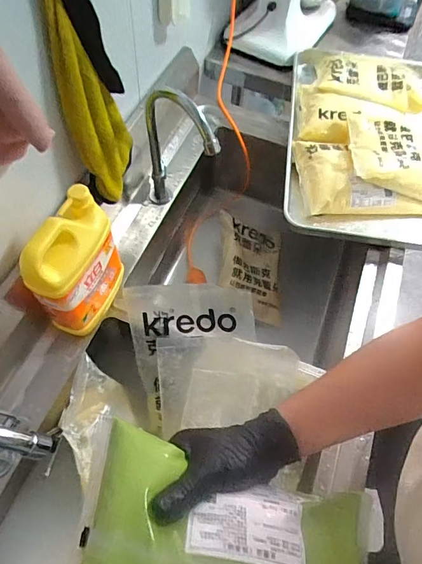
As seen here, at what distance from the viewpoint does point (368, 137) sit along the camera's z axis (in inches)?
32.01

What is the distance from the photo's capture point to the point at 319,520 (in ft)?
1.157

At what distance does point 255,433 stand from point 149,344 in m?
0.314

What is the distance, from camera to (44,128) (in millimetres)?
422

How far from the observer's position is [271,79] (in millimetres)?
1058

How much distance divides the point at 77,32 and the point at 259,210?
1.975 feet

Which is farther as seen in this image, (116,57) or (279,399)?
(116,57)

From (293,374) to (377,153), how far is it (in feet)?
1.587

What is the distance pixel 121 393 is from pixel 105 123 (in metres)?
0.438

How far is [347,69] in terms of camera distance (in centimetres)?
94.5

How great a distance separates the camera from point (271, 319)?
2.983ft

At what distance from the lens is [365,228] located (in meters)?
0.828

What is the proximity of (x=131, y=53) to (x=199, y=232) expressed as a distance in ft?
1.342

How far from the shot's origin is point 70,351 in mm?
660

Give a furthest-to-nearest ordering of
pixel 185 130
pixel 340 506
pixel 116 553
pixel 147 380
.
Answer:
pixel 185 130, pixel 147 380, pixel 340 506, pixel 116 553

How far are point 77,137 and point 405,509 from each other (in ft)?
2.154

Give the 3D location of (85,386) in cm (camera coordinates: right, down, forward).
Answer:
(-19.5, 16.2, 62.3)

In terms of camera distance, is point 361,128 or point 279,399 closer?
point 279,399

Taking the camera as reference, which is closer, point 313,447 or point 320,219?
point 313,447

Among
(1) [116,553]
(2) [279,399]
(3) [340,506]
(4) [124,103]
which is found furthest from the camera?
(4) [124,103]

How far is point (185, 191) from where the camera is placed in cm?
92.2

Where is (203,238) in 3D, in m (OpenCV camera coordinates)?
(-0.020, -0.108, 0.993)

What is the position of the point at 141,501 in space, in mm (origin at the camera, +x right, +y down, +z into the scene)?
(-55, 172, 314)
